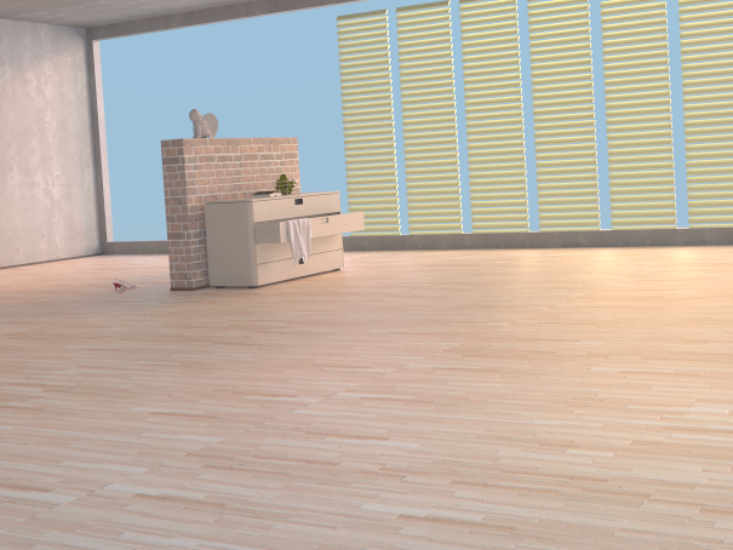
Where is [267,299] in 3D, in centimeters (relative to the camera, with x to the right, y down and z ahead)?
(-62, 15, 669)

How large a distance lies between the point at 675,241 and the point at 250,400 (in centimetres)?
572

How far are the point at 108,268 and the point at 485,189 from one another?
352 cm

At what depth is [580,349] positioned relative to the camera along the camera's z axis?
14.2 ft

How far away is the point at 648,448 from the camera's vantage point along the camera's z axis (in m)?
2.84

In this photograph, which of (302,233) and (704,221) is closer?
(302,233)

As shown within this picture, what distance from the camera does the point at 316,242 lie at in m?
8.01

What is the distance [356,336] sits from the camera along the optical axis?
503 centimetres

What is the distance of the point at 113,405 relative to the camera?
3832 mm

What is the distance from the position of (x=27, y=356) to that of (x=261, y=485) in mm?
2650

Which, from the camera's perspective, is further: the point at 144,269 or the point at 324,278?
the point at 144,269

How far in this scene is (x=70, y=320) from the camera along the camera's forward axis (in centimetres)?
629

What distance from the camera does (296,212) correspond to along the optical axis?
778cm

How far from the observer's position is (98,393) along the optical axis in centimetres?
407

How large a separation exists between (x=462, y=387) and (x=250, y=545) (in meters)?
1.58

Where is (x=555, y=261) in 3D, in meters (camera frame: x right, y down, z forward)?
(1.41, -0.11, 8.00)

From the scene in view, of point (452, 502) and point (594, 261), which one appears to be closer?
point (452, 502)

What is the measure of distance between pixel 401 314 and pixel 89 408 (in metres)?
2.21

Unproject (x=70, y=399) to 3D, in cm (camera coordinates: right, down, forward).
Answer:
(-108, 45, 399)

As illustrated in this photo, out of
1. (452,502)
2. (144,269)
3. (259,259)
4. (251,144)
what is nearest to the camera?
(452,502)

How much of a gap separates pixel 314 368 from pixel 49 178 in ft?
25.1

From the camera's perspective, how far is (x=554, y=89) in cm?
902

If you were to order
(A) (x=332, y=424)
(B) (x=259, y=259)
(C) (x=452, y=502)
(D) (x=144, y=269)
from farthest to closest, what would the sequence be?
(D) (x=144, y=269), (B) (x=259, y=259), (A) (x=332, y=424), (C) (x=452, y=502)
